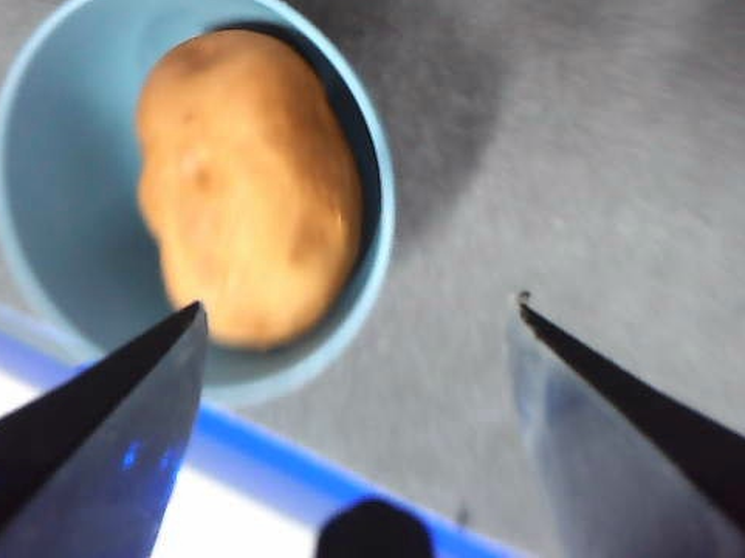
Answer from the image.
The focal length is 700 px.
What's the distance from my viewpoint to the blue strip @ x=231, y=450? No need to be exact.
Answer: 11 inches, roughly.
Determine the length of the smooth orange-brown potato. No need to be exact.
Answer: I'd guess 4 inches.
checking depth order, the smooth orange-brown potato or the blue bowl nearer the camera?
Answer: Looks like the smooth orange-brown potato.
